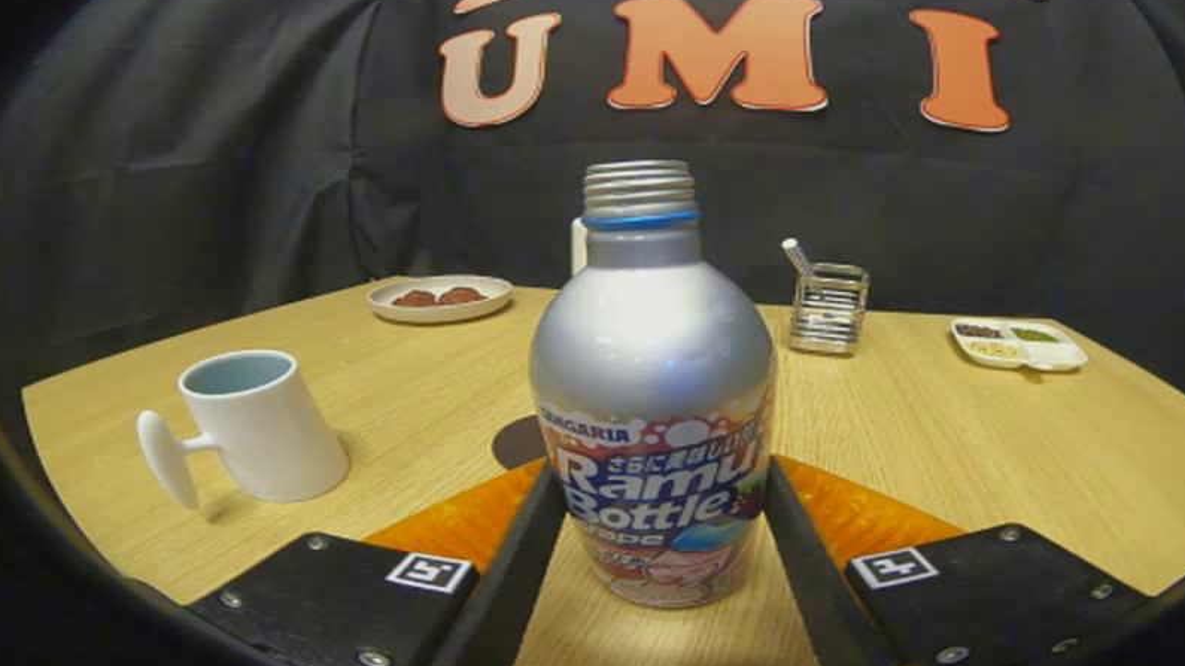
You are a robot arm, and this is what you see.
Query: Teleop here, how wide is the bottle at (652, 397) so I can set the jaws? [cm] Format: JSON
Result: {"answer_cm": 5.9}
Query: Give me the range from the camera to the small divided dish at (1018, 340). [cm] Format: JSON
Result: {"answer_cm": 48.7}
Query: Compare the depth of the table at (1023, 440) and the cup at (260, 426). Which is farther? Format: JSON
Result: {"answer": "table"}
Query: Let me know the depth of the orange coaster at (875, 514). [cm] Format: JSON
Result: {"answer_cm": 10.1}
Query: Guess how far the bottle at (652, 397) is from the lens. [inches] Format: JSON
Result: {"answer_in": 4.1}
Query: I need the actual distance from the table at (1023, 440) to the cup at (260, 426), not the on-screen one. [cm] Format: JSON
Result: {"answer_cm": 50.8}
